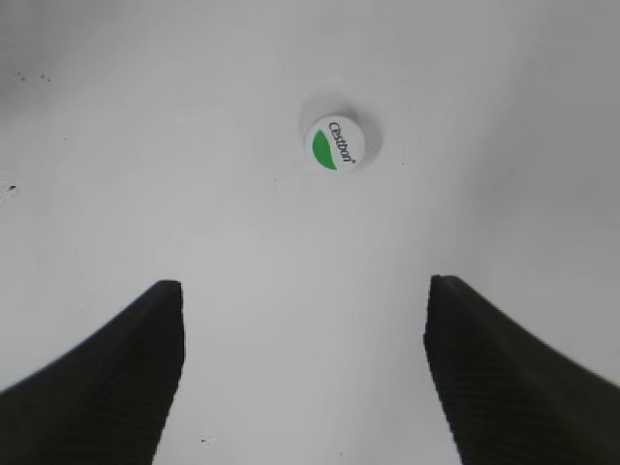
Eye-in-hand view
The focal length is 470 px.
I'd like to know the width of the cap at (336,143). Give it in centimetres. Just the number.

2.6

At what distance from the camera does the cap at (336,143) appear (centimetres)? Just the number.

22.6

